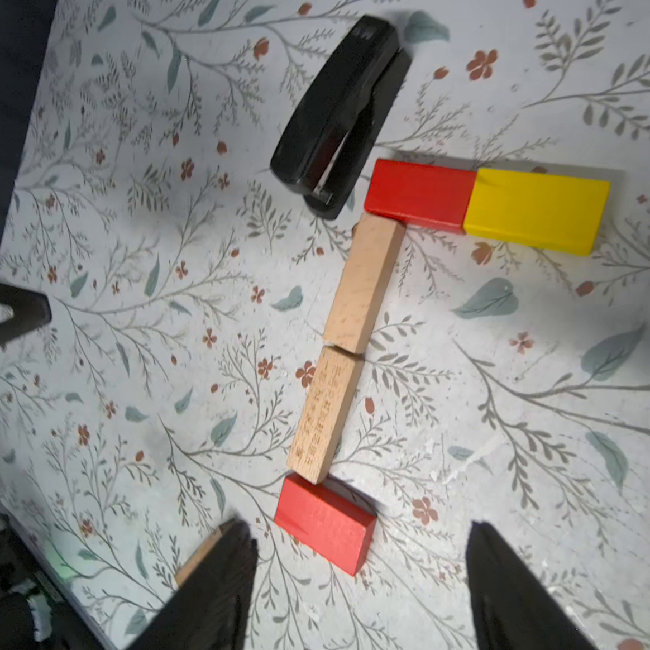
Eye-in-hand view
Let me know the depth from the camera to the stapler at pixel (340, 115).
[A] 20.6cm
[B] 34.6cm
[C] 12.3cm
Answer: A
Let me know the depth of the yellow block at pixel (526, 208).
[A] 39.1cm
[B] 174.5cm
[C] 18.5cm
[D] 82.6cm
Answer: C
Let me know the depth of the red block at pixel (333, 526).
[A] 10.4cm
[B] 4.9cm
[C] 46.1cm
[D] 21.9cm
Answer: D
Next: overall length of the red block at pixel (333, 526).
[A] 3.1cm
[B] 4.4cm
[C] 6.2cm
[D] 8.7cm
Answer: C
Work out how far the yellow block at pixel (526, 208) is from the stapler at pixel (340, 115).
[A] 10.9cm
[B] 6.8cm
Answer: A
